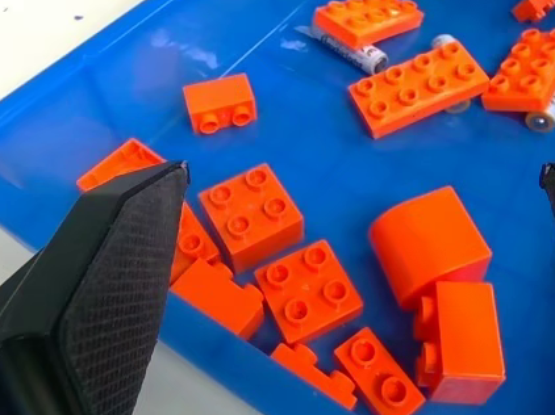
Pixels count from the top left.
width of the orange plate brick located at (311, 294): 2.9 cm
estimated depth of the orange plate brick located at (311, 294): 18.2 cm
the battery located at (368, 58) depth estimate: 26.4 cm
